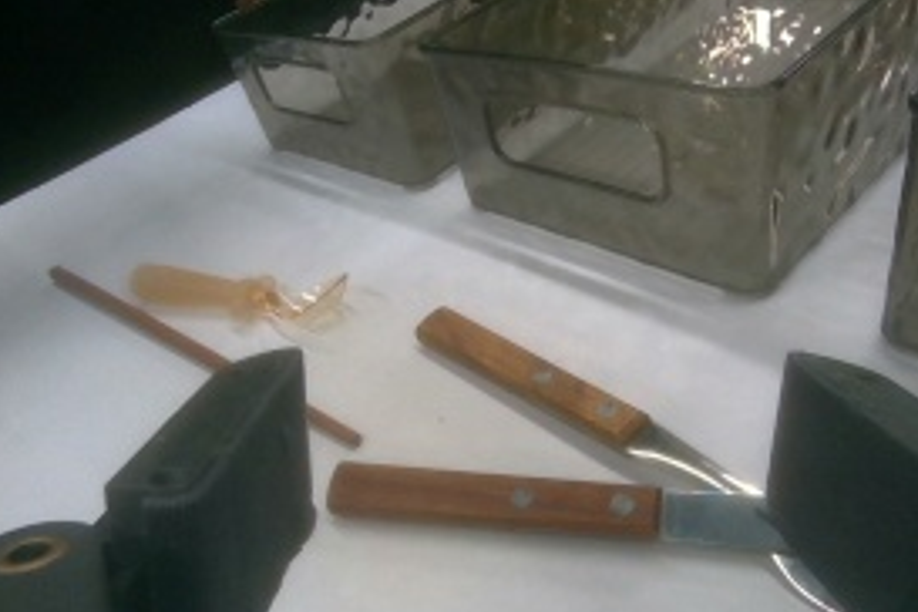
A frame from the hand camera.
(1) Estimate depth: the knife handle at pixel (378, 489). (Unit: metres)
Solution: 0.215 metres
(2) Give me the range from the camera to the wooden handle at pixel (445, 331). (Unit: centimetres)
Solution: 26.5 centimetres
